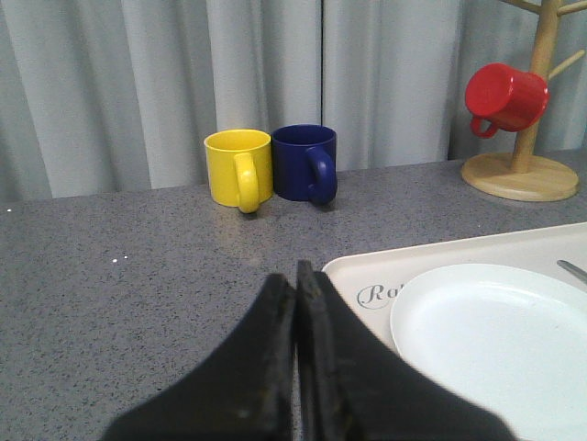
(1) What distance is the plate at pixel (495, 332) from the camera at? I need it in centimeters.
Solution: 37.4 cm
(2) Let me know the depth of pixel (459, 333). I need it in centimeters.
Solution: 37.4 cm
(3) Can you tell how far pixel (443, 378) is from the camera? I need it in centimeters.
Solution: 33.5 cm
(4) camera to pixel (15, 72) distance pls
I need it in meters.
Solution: 0.589 m
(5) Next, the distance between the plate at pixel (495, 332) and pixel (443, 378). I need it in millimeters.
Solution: 72 mm
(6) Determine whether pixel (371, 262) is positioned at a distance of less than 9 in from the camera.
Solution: nope
